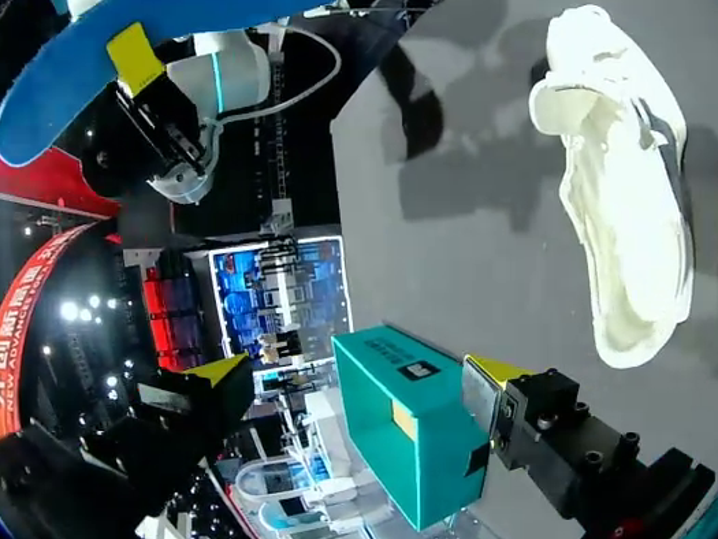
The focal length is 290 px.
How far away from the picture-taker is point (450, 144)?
388 millimetres

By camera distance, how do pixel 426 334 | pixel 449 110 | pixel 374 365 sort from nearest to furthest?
pixel 449 110 < pixel 374 365 < pixel 426 334

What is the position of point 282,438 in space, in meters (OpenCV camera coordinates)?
(-1.651, 3.599, 5.265)

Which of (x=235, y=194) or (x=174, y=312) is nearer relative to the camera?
(x=235, y=194)

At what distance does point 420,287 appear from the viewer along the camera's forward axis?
53.7cm

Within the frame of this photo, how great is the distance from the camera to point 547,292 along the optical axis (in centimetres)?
27.6

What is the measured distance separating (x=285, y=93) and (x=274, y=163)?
0.658 metres

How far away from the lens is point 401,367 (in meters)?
0.462

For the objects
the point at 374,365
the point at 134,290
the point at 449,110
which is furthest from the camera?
the point at 134,290

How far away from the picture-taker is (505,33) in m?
0.234

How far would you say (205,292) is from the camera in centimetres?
535.3

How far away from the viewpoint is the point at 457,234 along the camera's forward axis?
1.361ft

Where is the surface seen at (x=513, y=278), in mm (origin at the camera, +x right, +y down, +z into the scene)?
(191, 13, 324)

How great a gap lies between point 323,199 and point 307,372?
4.135m

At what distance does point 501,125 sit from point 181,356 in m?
6.521

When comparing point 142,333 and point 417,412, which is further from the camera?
point 142,333

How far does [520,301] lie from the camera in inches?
12.45

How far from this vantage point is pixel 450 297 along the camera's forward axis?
0.454m

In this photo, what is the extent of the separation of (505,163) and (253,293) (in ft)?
18.915

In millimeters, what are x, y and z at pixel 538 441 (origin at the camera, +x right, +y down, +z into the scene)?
(41, 41, 49)

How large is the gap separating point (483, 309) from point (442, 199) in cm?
18.2

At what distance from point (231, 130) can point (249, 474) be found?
232.39 inches

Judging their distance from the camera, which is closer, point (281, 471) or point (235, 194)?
point (235, 194)
